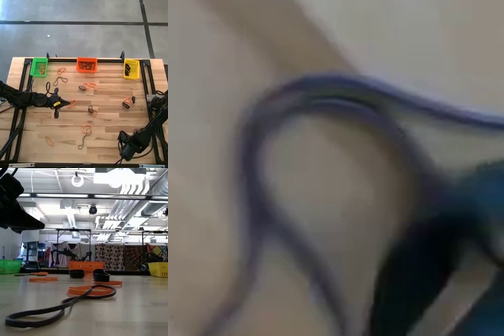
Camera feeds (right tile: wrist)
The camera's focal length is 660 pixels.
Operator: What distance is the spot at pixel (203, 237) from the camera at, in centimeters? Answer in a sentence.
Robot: The z-distance from the camera to the spot at pixel (203, 237) is 13.6 cm.
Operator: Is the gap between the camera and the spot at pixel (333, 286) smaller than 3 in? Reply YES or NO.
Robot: NO
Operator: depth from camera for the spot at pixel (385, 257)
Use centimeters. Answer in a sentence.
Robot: The spot at pixel (385, 257) lies at roughly 12.8 cm from the camera.
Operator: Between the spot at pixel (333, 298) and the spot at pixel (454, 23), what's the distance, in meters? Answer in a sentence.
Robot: The segment joining the spot at pixel (333, 298) and the spot at pixel (454, 23) has a length of 0.061 m.
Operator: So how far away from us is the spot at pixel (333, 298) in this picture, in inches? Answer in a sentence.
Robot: Relative to the camera, the spot at pixel (333, 298) sits at a depth of 5.3 in.
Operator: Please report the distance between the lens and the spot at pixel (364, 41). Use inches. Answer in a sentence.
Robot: The range from the camera to the spot at pixel (364, 41) is 4.4 in.
